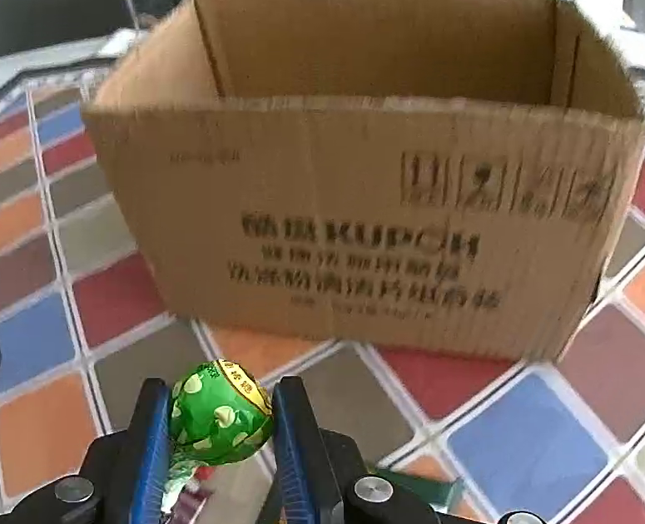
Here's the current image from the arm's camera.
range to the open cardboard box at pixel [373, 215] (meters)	0.201
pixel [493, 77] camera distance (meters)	0.287
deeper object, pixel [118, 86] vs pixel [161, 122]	pixel [118, 86]
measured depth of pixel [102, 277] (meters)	0.336
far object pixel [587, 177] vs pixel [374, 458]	pixel [374, 458]
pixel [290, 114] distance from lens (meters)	0.172
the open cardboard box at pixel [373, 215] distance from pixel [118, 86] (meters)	0.132
